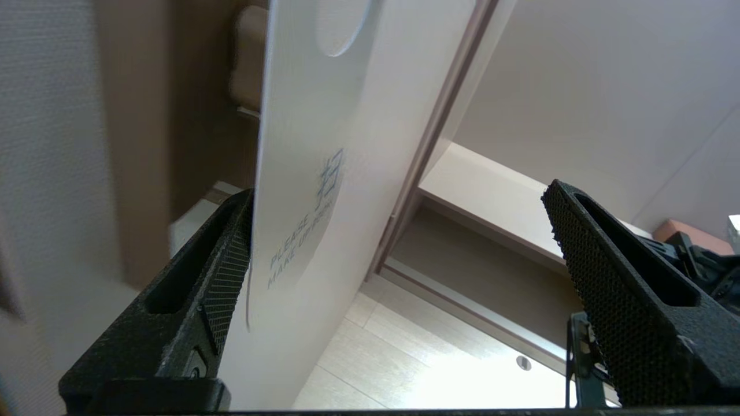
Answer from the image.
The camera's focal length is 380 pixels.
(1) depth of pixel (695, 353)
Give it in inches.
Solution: 2.6
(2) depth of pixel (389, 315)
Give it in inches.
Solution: 49.2
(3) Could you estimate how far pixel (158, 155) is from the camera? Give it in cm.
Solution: 12.5
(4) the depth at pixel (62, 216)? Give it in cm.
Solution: 12.8
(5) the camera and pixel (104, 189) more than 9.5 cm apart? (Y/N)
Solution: Y
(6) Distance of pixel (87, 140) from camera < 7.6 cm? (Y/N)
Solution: N
